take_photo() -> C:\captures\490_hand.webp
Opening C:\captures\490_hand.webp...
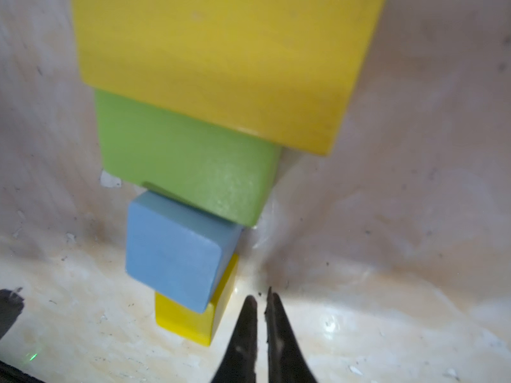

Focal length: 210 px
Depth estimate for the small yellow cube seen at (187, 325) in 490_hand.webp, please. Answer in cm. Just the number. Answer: 8.5
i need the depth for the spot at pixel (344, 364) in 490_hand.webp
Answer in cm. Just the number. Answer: 10.9
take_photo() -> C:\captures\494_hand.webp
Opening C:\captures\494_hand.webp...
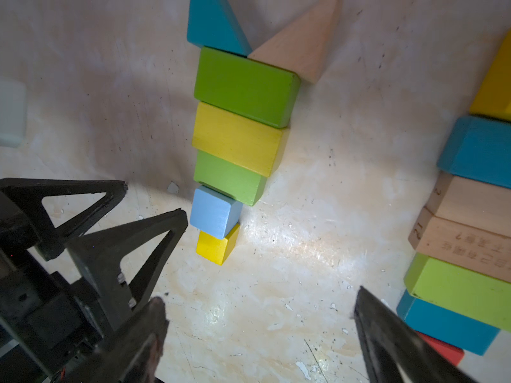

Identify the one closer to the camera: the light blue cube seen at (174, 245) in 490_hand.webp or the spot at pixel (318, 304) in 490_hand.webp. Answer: light blue cube seen at (174, 245) in 490_hand.webp
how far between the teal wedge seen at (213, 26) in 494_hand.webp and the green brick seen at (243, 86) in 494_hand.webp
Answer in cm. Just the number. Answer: 3.7
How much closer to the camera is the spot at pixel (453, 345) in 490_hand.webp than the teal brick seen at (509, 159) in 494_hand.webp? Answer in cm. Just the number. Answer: 2.2
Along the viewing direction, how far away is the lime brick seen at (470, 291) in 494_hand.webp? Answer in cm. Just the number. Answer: 13.3
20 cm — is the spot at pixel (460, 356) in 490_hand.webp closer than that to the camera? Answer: Yes.
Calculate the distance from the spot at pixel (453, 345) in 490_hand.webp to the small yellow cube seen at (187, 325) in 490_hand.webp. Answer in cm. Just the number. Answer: 10.7
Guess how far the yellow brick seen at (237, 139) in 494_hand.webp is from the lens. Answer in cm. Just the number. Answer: 14.1
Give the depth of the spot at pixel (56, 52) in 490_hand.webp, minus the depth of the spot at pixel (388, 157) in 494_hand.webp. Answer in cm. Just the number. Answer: -5.7
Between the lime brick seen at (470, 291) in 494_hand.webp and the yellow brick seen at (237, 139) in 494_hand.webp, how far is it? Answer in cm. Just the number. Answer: 17.2
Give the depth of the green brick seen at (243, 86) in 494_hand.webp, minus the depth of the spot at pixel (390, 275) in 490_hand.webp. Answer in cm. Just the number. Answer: 4.7
